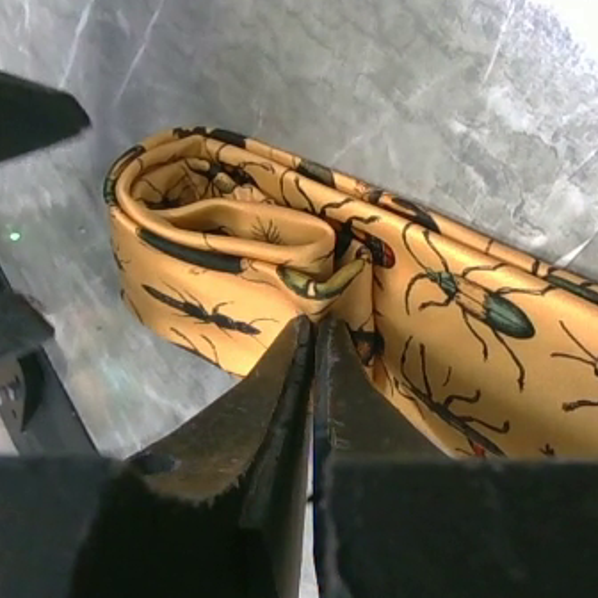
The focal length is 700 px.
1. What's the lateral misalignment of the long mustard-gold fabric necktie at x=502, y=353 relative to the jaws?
Right by 3.4 centimetres.
